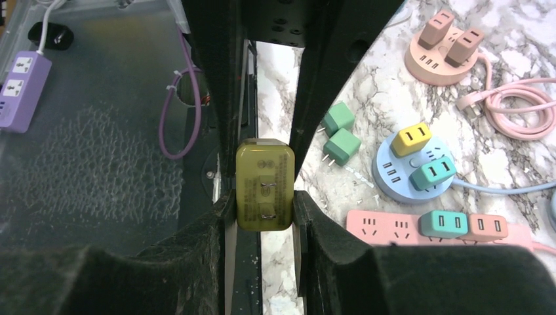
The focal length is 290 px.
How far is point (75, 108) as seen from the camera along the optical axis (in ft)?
1.801

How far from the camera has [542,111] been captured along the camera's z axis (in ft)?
1.437

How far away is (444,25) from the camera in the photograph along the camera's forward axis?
437 mm

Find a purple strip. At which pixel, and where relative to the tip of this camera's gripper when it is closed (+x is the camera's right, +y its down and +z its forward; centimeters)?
(23, 88), offset (-47.7, -15.1, 38.2)

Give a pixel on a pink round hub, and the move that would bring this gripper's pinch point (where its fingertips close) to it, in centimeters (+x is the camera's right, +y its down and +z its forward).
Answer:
[446, 56], offset (28.4, -19.0, 32.0)

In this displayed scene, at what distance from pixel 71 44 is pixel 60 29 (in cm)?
3.4

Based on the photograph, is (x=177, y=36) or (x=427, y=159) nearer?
(x=427, y=159)

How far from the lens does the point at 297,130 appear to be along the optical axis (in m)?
0.134

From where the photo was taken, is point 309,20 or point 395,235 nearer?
point 309,20

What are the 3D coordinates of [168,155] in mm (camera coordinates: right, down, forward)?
(-190, -6, 481)

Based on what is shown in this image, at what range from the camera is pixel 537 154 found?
42.1 centimetres

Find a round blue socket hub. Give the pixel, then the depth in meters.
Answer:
(409,172), 0.402 meters

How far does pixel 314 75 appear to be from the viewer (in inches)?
4.59

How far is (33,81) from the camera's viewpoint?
1.797ft

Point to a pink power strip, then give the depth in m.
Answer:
[393,226], 0.379 m

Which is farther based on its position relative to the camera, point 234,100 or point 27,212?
point 27,212

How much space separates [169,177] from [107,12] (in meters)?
0.459

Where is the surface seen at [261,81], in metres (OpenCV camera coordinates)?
(-0.034, -0.144, 0.528)

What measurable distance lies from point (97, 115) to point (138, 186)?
18.2 cm

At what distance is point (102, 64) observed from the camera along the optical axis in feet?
1.920

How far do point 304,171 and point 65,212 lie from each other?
0.402m
